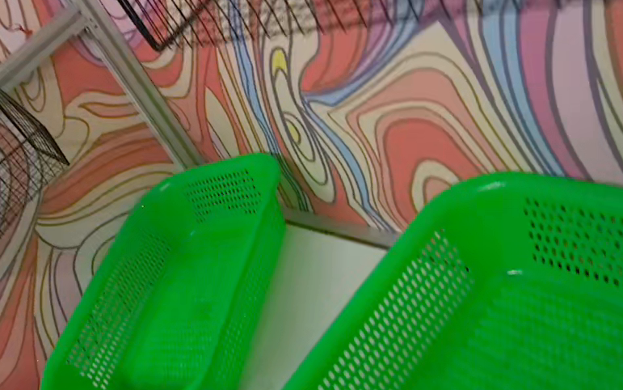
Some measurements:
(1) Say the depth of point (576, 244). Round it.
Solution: 21in.
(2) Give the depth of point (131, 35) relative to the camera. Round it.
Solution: 31in.
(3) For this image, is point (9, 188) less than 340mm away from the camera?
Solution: No.
